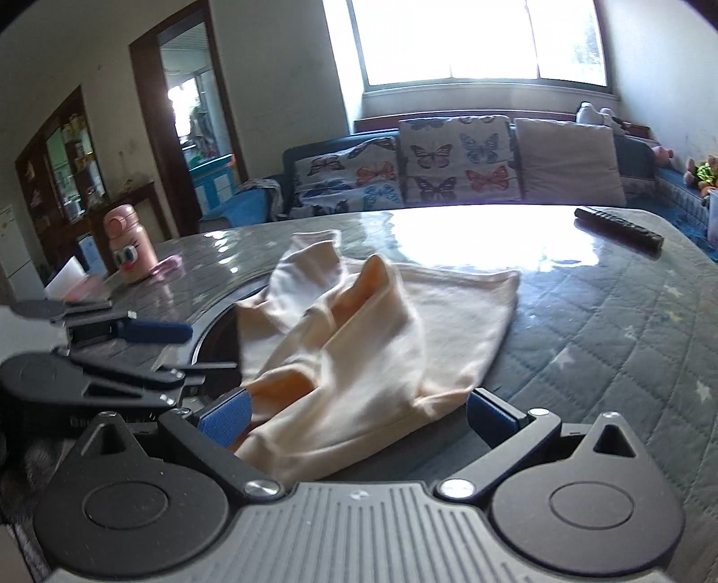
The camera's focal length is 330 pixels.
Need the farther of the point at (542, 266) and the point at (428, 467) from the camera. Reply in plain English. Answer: The point at (542, 266) sits farther back.
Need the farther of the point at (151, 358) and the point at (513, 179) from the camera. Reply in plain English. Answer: The point at (513, 179) sits farther back.
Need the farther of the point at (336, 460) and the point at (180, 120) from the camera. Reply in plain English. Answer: The point at (180, 120) sits farther back.
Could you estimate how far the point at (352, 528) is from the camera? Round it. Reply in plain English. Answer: Looks like 4 cm.
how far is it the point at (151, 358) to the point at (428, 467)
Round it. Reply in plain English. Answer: ~31 cm
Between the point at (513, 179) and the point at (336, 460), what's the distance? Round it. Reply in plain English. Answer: About 173 cm apart.
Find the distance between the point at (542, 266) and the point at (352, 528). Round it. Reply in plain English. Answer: Looks like 37 cm.
